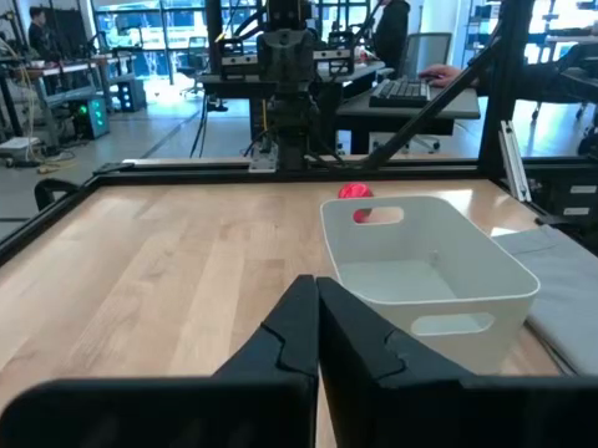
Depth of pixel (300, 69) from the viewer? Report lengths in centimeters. 51.8 cm
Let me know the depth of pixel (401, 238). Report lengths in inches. 18.2 in
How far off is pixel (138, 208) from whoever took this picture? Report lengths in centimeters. 63.6 cm
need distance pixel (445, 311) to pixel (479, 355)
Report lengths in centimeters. 5.1 cm
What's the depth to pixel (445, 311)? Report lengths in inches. 10.9 in
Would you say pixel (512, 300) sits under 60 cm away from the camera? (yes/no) yes
